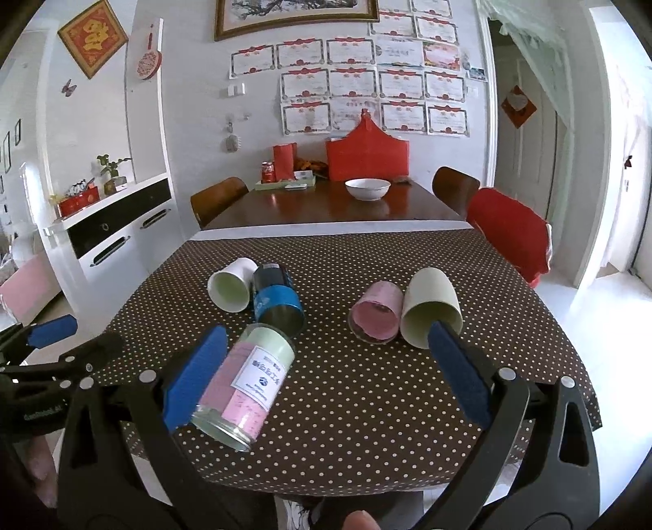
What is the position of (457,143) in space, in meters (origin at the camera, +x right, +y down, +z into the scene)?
(0.725, -0.616, 1.168)

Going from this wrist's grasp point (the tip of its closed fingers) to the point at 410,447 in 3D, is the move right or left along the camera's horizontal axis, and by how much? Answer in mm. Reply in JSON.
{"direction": "right", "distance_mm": 75}

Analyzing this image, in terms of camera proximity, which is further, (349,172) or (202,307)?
(349,172)

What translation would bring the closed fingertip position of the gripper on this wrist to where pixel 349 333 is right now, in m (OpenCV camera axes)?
(0.026, 0.065, 0.180)

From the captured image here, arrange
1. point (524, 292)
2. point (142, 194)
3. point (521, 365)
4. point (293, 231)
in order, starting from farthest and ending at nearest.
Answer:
point (142, 194), point (293, 231), point (524, 292), point (521, 365)

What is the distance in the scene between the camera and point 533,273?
1.376 feet

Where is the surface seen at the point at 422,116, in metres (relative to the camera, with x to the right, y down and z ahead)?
(0.501, -0.724, 1.120)

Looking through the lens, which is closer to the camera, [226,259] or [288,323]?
[288,323]

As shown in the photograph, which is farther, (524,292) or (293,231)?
(293,231)

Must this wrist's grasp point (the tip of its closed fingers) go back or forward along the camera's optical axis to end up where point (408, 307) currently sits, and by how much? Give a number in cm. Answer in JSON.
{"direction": "forward", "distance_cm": 13.0}

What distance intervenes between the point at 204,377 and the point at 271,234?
0.544 m

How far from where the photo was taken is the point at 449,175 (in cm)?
100.8

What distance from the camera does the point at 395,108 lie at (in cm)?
110.9

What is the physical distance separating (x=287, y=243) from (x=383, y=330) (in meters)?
0.339

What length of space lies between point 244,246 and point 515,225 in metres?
0.680

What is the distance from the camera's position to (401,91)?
106.6 cm

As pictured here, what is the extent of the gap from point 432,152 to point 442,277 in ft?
3.809

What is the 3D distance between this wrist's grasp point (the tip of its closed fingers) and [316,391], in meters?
0.152

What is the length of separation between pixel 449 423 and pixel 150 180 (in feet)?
5.218

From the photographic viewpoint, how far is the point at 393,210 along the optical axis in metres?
0.716

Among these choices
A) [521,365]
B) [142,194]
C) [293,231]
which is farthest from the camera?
[142,194]

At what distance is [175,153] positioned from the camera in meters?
1.236

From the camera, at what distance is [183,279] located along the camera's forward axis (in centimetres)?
43.7

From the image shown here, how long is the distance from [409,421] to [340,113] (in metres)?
1.287

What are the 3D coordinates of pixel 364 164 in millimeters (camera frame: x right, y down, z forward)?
(169, -412, 1102)

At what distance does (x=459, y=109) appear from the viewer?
1.079 metres

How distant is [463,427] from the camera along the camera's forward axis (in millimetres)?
175
